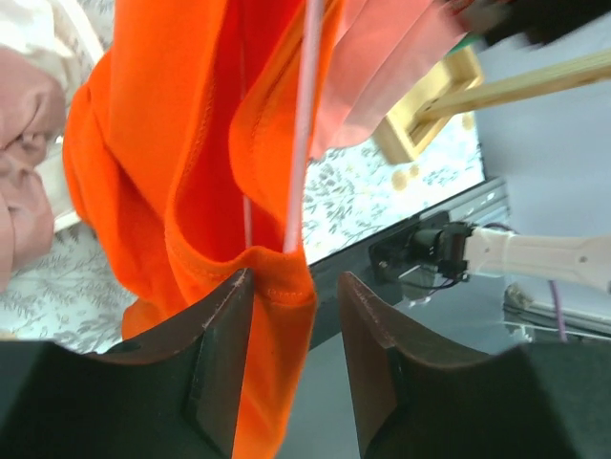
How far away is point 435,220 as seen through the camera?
680 mm

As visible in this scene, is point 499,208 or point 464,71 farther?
point 499,208

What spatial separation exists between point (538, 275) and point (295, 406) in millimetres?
372

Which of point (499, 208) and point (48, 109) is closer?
point (48, 109)

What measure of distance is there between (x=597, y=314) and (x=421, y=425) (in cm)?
85.3

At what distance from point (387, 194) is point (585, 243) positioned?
0.298 meters

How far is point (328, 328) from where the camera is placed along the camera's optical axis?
575 millimetres

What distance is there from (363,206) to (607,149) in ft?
1.404

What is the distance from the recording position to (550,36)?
0.245 ft

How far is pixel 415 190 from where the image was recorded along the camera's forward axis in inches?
25.86

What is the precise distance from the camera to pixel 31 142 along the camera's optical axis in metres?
0.330

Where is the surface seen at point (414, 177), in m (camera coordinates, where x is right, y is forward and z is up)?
(0.204, 0.653, 0.097)

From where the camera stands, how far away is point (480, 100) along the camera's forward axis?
533 millimetres

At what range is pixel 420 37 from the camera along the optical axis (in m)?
0.363

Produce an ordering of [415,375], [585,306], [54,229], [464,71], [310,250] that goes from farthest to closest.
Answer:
[585,306], [464,71], [310,250], [54,229], [415,375]

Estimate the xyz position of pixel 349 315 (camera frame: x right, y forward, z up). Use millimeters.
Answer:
(16, 113, -25)

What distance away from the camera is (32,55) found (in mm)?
337
